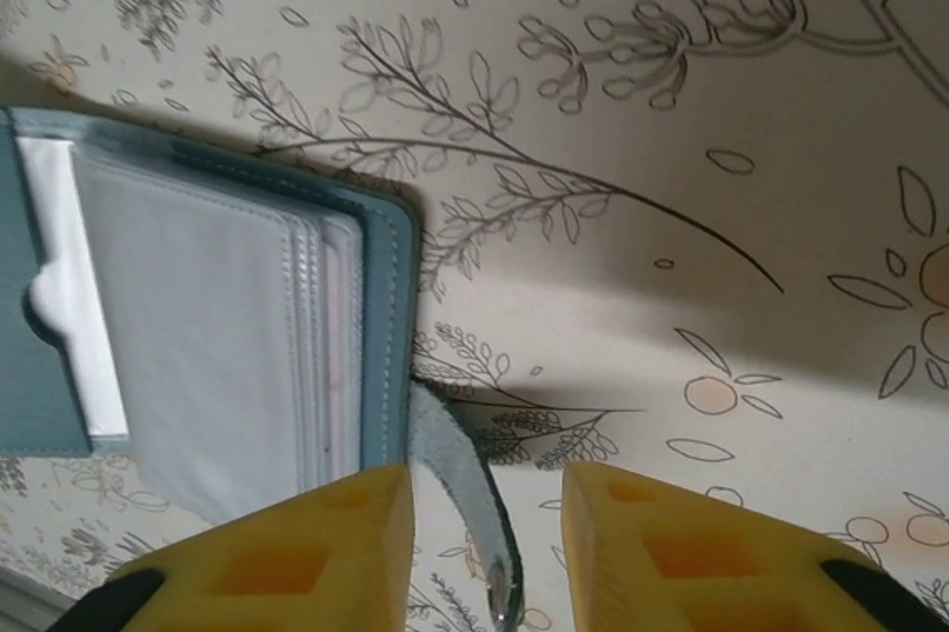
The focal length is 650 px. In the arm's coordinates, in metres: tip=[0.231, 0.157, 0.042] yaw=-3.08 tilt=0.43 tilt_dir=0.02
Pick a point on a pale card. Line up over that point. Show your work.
Pale card: at (89, 347)
Spot straight below the gripper: (562, 366)
Offset right in the image ≈ -0.126 m
Offset up in the image ≈ -0.022 m, ignoring height (the point only appears above the landing spot because of the viewpoint)
Image right, in the arm's axes = (cos(yaw), sin(yaw)) = (cos(-3.08), sin(-3.08)) = (-0.998, -0.062)
Image up, in the arm's axes = (-sin(yaw), cos(yaw)) = (0.062, -0.998)
Move = offset right × image right + offset up × image up = -0.126 × (-0.998, -0.062) + (-0.022) × (0.062, -0.998) = (0.124, 0.030) m
New position = tip + move = (0.231, 0.157) + (0.124, 0.030) = (0.355, 0.187) m
Length of the move = √(0.124² + 0.030²) = 0.128 m
Lined up before the move (within 0.02 m)? 0.128 ≥ 0.02, so no
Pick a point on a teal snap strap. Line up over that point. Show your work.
Teal snap strap: at (459, 487)
Spot straight below the gripper: (562, 366)
Offset right in the image ≈ -0.018 m
Offset up in the image ≈ -0.028 m
Image right, in the arm's axes = (cos(yaw), sin(yaw)) = (cos(-3.08), sin(-3.08)) = (-0.998, -0.062)
Image up, in the arm's axes = (-sin(yaw), cos(yaw)) = (0.062, -0.998)
Move = offset right × image right + offset up × image up = -0.018 × (-0.998, -0.062) + (-0.028) × (0.062, -0.998) = (0.016, 0.029) m
New position = tip + move = (0.231, 0.157) + (0.016, 0.029) = (0.247, 0.186) m
Length of the move = √(0.016² + 0.029²) = 0.033 m
Lined up before the move (within 0.02 m)? 0.033 ≥ 0.02, so no
